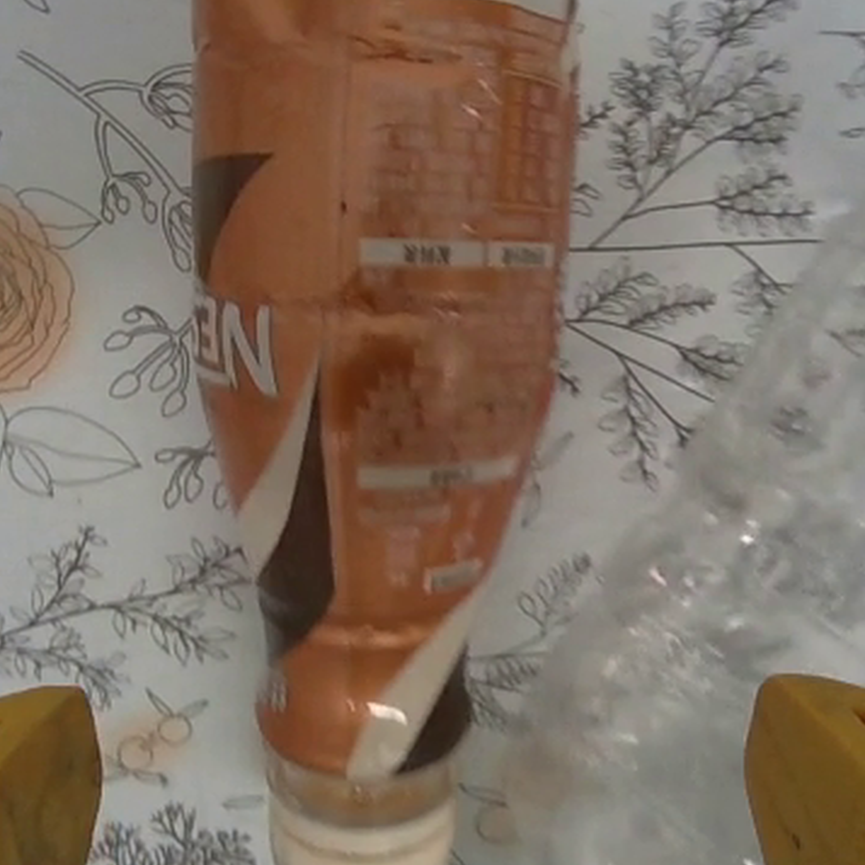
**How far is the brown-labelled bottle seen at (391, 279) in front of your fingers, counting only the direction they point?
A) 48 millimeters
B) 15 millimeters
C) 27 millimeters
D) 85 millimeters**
A

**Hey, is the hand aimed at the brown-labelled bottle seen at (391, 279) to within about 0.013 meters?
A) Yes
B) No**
B

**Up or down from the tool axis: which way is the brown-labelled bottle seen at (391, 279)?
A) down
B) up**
B

